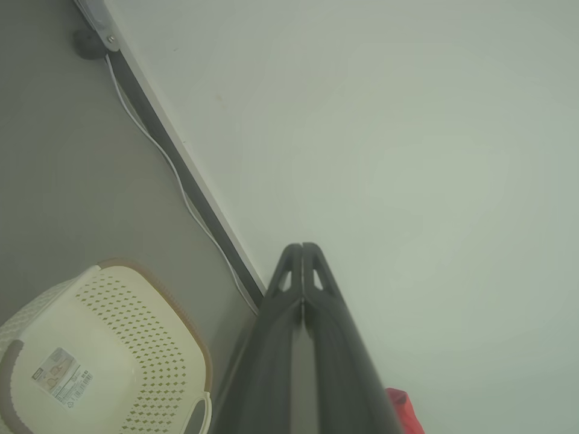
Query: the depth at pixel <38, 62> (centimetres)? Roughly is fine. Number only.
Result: 55
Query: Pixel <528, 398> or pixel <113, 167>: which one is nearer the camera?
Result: pixel <113, 167>
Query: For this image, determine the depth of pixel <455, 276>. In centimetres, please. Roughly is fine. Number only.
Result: 81
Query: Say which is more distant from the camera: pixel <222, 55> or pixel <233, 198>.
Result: pixel <233, 198>
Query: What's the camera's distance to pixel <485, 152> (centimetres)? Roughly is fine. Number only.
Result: 64
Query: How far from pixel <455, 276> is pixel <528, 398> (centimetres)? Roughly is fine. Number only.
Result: 71
